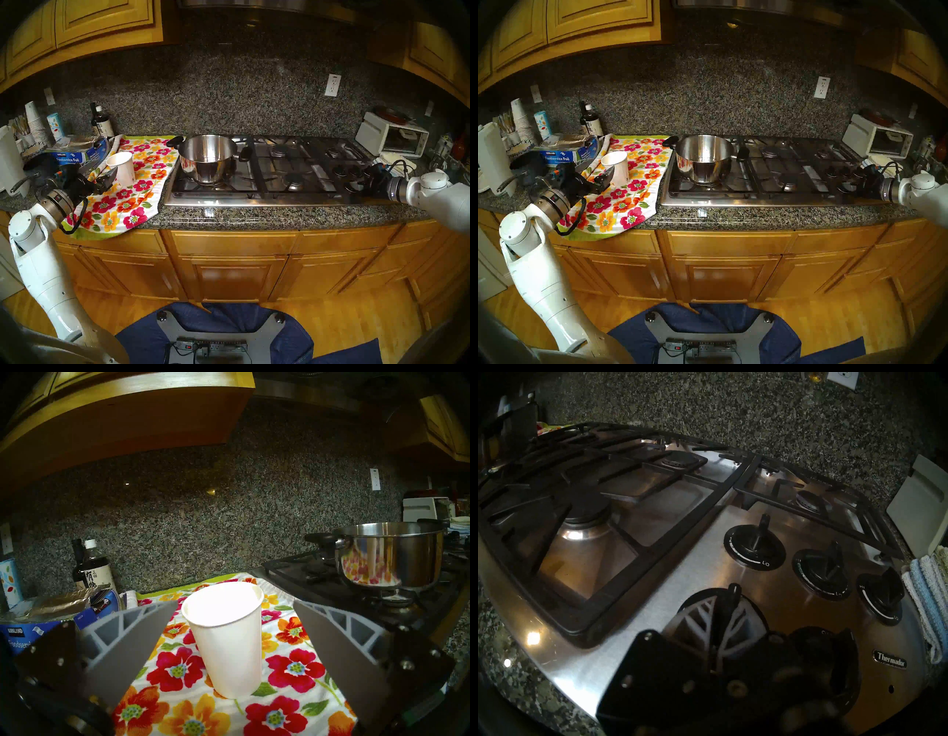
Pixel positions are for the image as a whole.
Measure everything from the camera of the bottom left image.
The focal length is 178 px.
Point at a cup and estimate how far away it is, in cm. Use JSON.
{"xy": [226, 636], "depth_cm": 14.5}
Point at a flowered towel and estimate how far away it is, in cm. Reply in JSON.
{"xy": [294, 666], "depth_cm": 20.5}
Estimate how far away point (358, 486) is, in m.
0.77
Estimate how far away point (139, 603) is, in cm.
48.8
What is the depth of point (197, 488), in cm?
58.0
